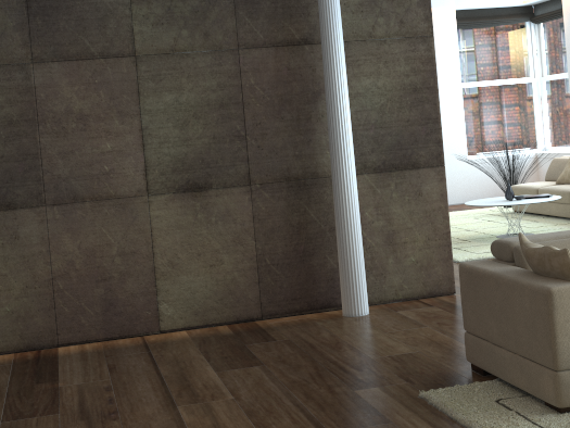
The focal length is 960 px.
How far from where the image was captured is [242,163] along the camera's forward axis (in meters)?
7.06

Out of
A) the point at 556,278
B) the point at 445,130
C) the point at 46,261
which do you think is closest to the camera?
the point at 556,278

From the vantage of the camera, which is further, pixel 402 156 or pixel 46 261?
pixel 402 156

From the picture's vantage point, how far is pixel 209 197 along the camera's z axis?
23.0ft

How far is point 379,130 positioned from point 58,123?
238 cm

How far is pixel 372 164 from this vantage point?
7296 mm

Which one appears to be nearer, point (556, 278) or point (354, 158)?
point (556, 278)

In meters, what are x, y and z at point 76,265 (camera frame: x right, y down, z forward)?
(-1.47, 0.36, 6.83)

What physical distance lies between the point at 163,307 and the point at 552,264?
3327mm

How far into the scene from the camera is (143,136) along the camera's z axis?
6.88 m

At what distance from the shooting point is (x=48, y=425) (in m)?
4.97

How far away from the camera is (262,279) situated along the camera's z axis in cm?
715

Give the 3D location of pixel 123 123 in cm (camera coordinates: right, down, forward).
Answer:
(-116, -65, 684)

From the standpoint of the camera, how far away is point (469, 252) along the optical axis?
31.3ft

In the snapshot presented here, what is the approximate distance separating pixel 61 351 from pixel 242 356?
1427mm

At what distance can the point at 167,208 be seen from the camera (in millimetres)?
6957

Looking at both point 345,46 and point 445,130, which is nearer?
point 345,46

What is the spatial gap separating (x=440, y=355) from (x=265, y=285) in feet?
6.03

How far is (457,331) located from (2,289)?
10.2 ft

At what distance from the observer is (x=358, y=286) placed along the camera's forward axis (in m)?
7.00

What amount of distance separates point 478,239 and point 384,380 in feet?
17.8

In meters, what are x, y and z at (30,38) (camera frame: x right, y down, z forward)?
(-1.78, -1.23, 6.65)

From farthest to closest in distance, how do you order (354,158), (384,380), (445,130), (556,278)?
(445,130) → (354,158) → (384,380) → (556,278)
